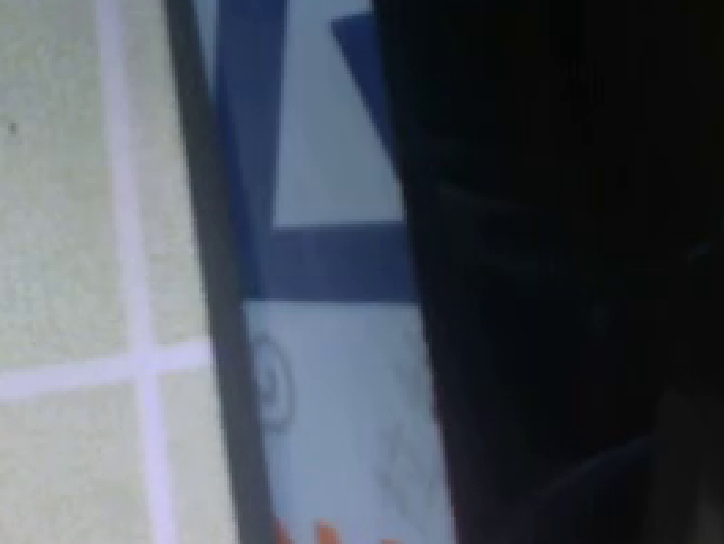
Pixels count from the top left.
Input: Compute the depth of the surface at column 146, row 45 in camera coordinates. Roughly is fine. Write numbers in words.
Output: Sixteen centimetres
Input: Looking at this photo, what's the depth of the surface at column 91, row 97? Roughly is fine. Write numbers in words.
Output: Sixteen centimetres
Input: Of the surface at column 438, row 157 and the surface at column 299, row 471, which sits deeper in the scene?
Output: The surface at column 299, row 471
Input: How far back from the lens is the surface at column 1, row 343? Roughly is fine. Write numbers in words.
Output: Sixteen centimetres
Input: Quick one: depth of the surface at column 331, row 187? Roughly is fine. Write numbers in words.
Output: Fifteen centimetres
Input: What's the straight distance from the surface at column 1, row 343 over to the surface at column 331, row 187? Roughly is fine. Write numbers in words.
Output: Four centimetres
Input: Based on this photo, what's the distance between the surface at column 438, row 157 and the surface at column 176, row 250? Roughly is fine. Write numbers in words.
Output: Four centimetres
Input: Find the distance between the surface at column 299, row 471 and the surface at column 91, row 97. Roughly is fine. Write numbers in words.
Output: Four centimetres
